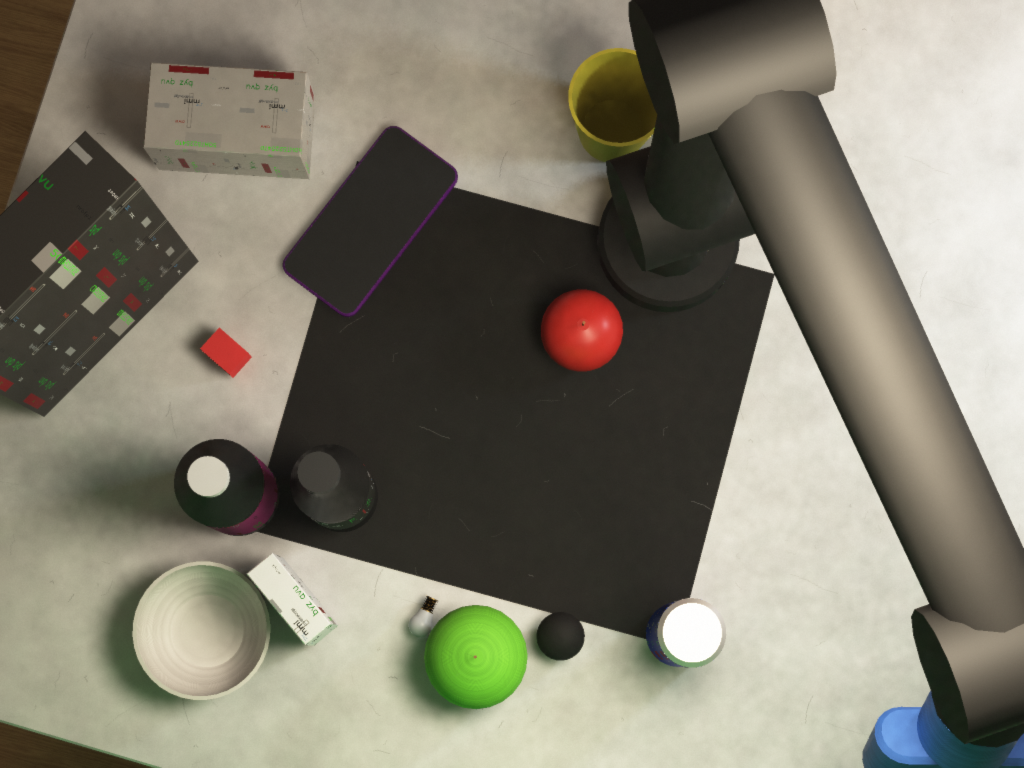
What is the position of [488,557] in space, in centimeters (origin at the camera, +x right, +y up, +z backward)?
(-2.0, -14.5, -172.5)

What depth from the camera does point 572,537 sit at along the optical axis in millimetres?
1728

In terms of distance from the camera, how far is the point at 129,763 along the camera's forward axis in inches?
98.15

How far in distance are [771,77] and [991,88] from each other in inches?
25.35

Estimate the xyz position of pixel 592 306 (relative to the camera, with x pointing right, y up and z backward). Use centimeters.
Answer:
(6.6, 6.3, -169.3)

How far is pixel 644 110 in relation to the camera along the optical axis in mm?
1749

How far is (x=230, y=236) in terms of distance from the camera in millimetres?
1760

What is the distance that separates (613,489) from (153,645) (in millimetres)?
402

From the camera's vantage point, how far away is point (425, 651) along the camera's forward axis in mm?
1669

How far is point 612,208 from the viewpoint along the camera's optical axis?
172.9 cm

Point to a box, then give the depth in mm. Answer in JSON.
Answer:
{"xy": [229, 120], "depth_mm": 1690}

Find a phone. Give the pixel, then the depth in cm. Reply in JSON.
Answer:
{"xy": [370, 221], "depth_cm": 175.3}

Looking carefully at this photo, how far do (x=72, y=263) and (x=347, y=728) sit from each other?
46.9 cm

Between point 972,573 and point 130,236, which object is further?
point 130,236

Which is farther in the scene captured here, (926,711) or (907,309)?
(926,711)

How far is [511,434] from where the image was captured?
1.74m

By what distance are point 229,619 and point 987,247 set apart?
713 mm

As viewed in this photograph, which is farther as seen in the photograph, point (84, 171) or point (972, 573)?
point (84, 171)

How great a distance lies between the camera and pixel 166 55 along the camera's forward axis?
5.841 ft
